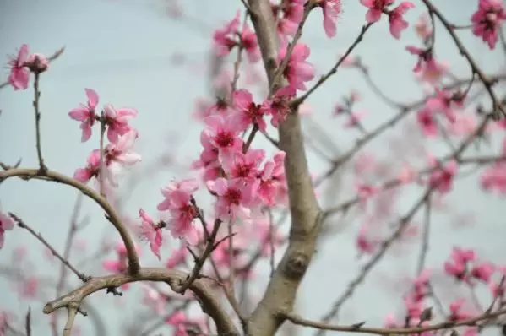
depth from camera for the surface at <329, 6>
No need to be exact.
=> About 24in
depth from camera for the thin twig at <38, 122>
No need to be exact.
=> About 21in
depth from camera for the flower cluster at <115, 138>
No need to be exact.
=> About 23in
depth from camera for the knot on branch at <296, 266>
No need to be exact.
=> About 25in
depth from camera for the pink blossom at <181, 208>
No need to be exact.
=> About 21in
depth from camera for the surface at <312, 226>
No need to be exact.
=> About 26in
